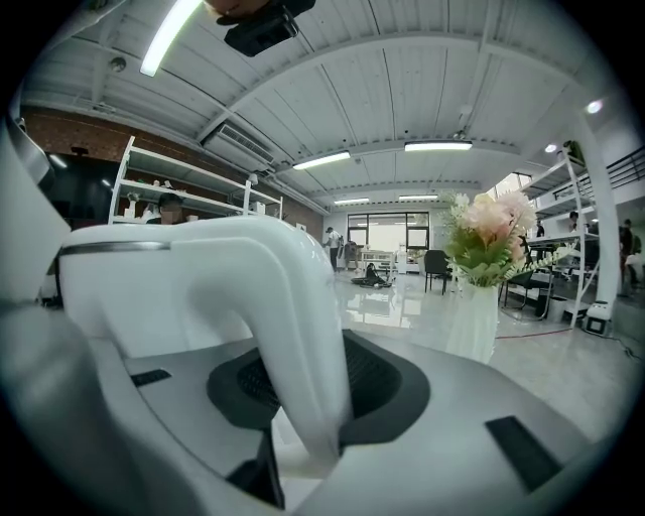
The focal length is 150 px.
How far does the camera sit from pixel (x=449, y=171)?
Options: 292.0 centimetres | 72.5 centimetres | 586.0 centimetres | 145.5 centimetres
292.0 centimetres
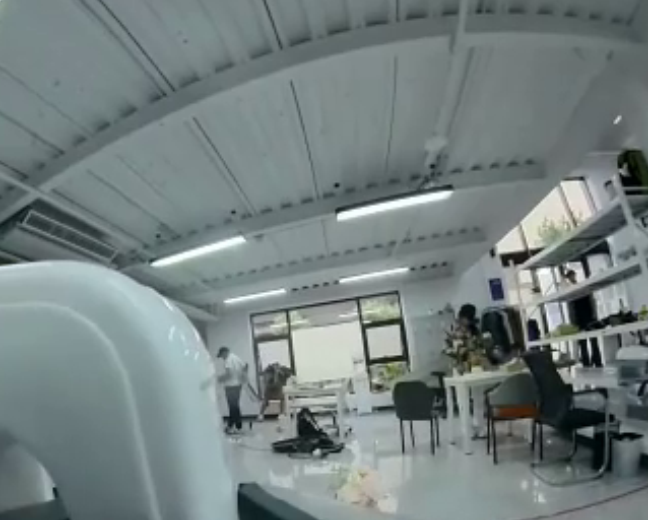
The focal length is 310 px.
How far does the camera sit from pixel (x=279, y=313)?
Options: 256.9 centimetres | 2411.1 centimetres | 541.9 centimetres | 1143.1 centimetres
541.9 centimetres
